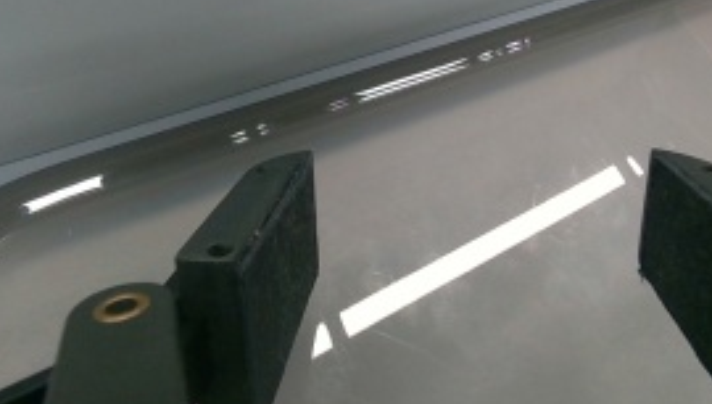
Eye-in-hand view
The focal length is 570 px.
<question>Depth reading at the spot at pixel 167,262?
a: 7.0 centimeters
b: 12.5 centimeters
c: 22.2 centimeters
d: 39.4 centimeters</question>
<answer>b: 12.5 centimeters</answer>
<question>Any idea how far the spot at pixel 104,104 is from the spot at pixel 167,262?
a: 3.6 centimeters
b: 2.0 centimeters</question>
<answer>a: 3.6 centimeters</answer>
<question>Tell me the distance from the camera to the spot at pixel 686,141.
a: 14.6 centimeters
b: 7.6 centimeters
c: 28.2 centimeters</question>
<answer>a: 14.6 centimeters</answer>
